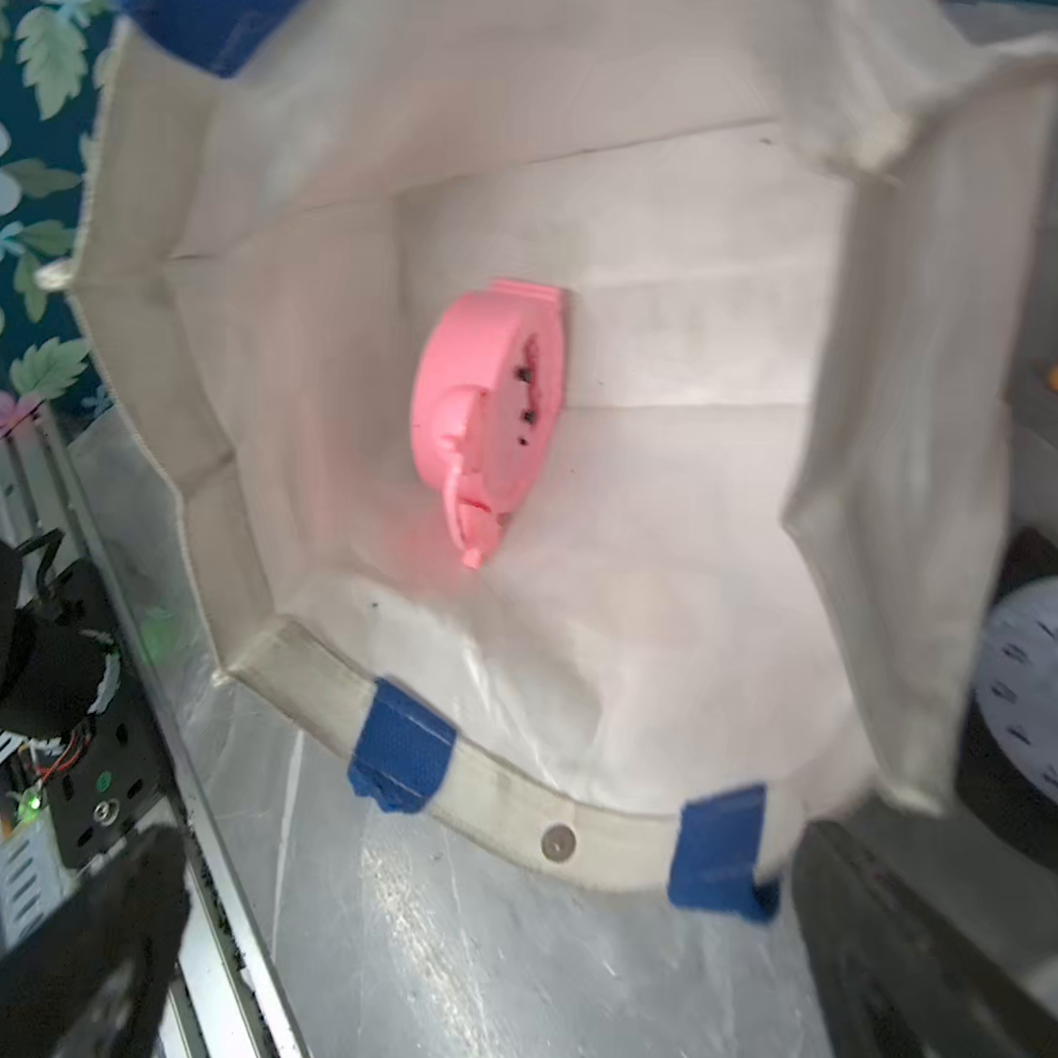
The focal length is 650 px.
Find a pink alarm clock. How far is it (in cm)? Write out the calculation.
Position in the image: (489, 416)
Endpoints: (461, 561), (508, 279)
Size in pixels = √((508 − 461)² + (561 − 279)²) = 286 px
Physical size ≈ 12.8 cm
Distance from the camera = focal length × physical size / size in pixels = 650 × 12.8 / 286 = 29.1 cm
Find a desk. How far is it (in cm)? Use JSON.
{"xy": [420, 977], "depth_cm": 29.1}
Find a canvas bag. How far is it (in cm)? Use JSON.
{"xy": [620, 176], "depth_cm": 28.1}
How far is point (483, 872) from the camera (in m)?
0.302
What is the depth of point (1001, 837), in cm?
24.3
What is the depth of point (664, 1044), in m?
0.250
